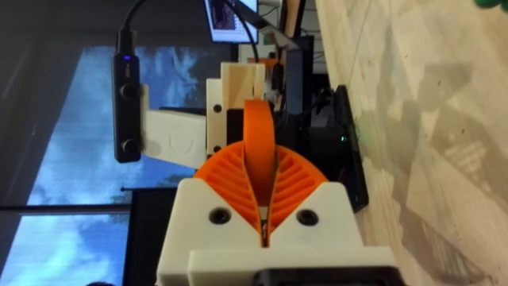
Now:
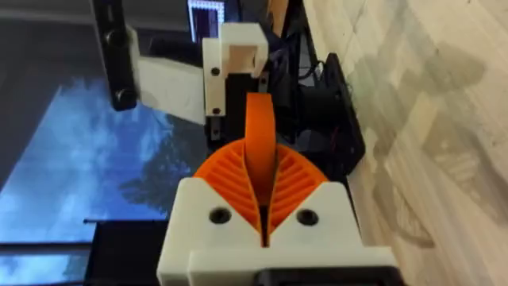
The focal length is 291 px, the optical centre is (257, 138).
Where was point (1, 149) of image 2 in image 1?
[37, 123]
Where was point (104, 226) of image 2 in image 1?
[139, 193]
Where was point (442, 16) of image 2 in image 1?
[439, 125]
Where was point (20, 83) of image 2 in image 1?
[43, 56]
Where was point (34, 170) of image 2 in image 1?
[68, 141]
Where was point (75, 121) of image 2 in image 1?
[99, 93]
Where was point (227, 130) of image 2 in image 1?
hidden
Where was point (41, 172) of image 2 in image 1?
[75, 143]
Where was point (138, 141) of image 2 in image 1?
hidden
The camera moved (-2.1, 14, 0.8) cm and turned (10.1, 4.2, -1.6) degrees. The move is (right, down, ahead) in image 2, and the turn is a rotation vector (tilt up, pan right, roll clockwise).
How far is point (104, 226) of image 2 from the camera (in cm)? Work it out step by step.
Same point in image 1: (139, 193)
Lens distortion: small
With the camera's turn undone = (139, 193) rotated by (-10.1, -4.2, 1.6) degrees = (104, 248)
Shift in y = 248 − 226 = 22 px
Pixels from centre = 248 − 138 = 110 px
Depth = (focal length × move down − pixels from centre × move ahead) / shift = (291 × 14 − 110 × 0.8) / 22 = (4074 − 88) / 22 = 3986 / 22 = 181.2 cm
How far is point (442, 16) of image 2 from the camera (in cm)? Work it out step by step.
Same point in image 1: (439, 125)
Lens distortion: small
With the camera's turn undone = (439, 125) rotated by (-10.1, -4.2, 1.6) degrees = (412, 181)
Shift in y = 181 − 16 = 165 px
Pixels from centre = 181 − 138 = 43 px
Depth = (focal length × move down − pixels from centre × move ahead) / shift = (291 × 14 − 43 × 0.8) / 165 = (4074 − 34.4) / 165 = 4039.6 / 165 = 24.5 cm
